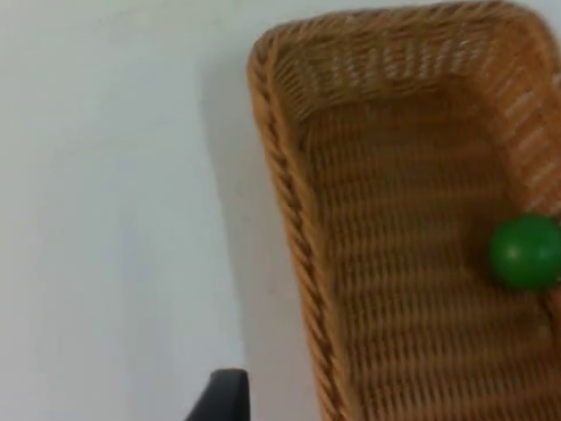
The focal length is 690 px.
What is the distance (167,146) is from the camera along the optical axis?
44.2cm

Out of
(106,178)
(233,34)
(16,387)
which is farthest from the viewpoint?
(233,34)

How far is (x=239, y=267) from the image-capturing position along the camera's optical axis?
0.416 meters

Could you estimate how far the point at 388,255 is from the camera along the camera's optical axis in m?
0.422

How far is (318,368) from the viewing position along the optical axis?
34.2 cm

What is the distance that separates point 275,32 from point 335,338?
185 mm

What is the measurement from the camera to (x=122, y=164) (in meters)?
0.431

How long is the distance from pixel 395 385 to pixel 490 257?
9.8 cm

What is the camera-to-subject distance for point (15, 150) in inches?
16.65

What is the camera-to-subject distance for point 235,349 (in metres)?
0.395

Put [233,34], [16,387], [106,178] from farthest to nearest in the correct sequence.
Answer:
[233,34] → [106,178] → [16,387]

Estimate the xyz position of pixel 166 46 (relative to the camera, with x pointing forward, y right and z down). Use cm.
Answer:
(47.3, -7.7, -11.1)

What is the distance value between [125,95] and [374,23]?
0.164 m

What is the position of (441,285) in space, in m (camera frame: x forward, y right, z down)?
(0.420, 0.096, 0.045)

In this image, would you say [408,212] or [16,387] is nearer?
[16,387]

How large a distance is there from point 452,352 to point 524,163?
0.134 metres

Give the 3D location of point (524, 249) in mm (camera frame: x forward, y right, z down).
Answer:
(399, 138, 22)

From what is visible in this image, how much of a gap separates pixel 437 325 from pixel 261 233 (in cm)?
11.8

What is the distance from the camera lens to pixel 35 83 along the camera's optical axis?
1.457 feet

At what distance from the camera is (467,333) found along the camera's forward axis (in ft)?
1.340

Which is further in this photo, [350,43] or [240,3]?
[240,3]

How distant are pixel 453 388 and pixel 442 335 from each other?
3.0cm

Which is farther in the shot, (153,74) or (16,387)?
(153,74)
